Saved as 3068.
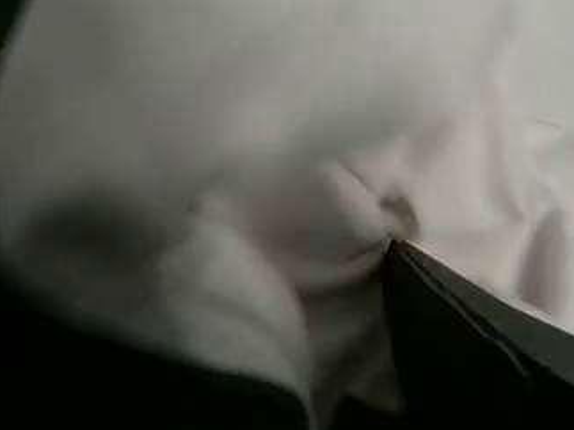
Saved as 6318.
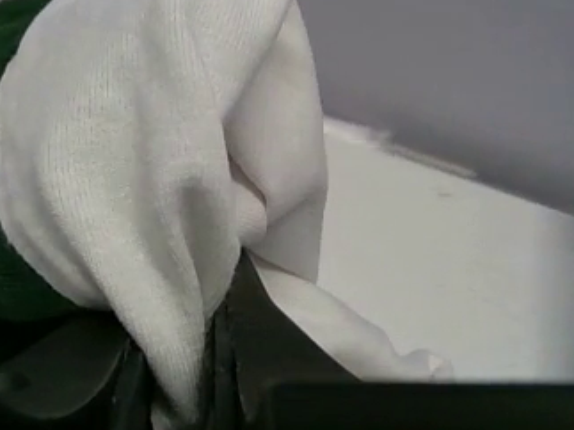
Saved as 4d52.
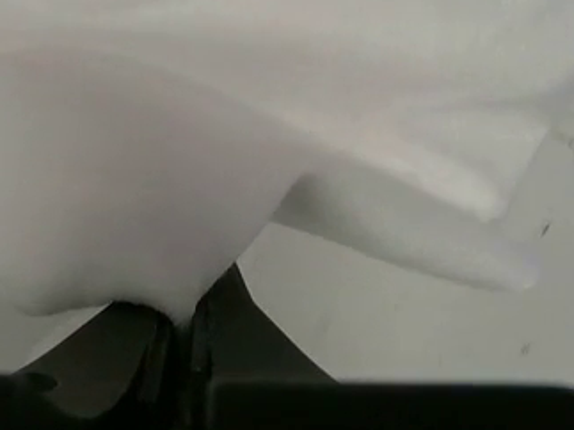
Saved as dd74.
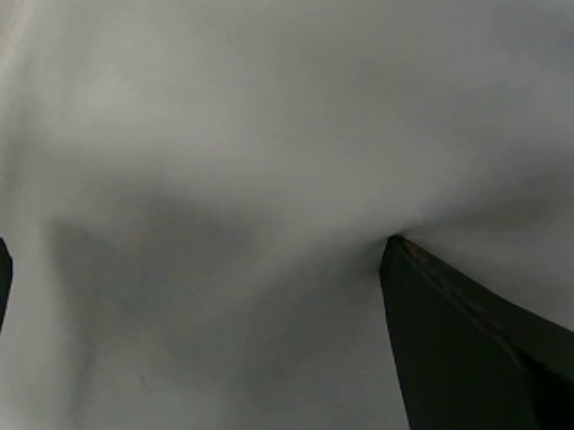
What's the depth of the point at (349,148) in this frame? 14.6 cm.
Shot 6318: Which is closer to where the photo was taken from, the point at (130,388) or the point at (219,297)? The point at (130,388).
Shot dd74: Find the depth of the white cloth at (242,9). 14.0 cm.
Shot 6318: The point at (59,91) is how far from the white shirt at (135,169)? 2.0 cm.
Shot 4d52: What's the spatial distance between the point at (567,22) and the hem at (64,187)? 17.4 cm.
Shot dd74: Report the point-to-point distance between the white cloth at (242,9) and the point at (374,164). 4.2 cm.
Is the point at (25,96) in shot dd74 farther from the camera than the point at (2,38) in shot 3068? Yes.
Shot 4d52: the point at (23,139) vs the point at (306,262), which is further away The point at (306,262).
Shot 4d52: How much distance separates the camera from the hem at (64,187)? 17.9 cm.
